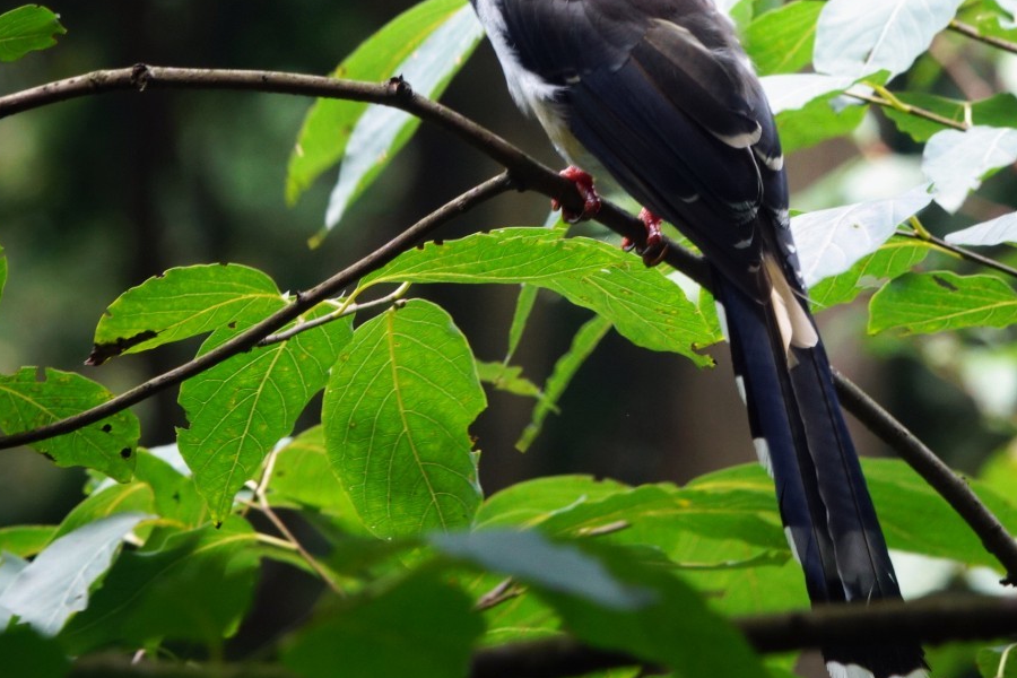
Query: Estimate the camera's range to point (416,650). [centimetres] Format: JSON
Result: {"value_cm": 40.1}
